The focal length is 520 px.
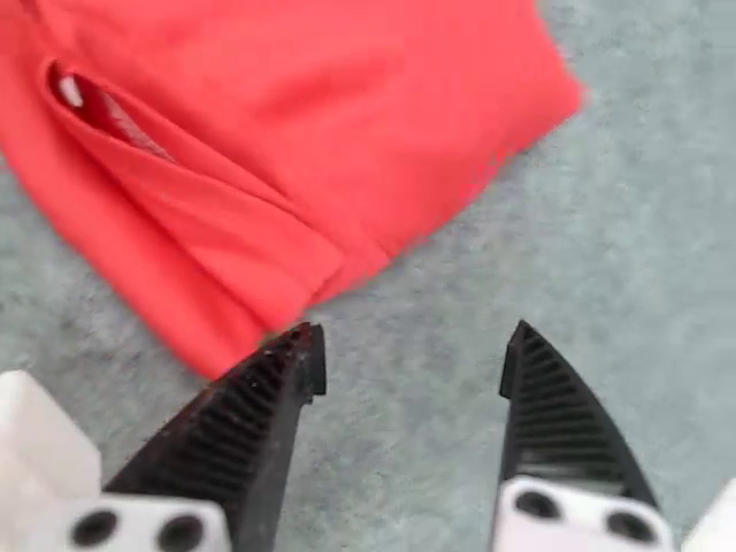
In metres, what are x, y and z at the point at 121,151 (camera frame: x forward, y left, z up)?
(0.167, 0.076, 0.037)

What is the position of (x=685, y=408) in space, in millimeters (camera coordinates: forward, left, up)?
(338, -210, -91)

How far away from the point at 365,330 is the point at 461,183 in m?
0.076

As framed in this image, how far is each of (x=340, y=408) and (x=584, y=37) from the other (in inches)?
7.97

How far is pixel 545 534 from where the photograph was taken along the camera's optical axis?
72 millimetres

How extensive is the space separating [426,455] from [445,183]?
130 mm

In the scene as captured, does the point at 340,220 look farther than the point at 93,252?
Yes

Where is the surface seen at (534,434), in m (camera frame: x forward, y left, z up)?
(0.094, -0.031, -0.030)

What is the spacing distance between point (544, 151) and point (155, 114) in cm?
16.9

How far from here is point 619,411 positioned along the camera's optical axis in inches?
12.12

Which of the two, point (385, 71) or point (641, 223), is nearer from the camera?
point (385, 71)

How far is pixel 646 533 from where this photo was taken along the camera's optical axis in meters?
0.074

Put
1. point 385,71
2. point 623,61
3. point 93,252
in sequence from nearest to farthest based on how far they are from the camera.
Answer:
point 93,252 → point 385,71 → point 623,61

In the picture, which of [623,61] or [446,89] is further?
[623,61]

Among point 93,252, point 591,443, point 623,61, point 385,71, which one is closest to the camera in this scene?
point 591,443

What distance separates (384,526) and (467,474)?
4.9 centimetres

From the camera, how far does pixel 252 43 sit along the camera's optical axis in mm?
182

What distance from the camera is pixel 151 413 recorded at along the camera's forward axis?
19.1 centimetres

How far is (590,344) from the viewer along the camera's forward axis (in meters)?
0.284

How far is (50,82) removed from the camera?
0.160m

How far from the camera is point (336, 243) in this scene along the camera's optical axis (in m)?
0.204

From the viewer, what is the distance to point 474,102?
21.5cm

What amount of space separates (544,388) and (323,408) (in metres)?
0.134
